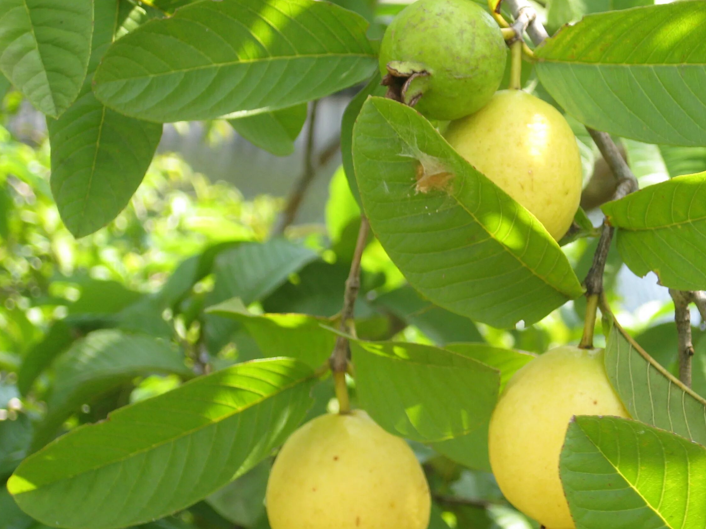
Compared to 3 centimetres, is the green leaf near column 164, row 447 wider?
Yes.
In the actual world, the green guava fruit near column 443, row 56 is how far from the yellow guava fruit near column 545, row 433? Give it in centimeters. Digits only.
13.2
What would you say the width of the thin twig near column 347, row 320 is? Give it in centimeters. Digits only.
0.5
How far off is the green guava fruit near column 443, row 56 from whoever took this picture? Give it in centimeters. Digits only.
40.3
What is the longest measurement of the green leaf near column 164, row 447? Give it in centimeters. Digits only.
11.7
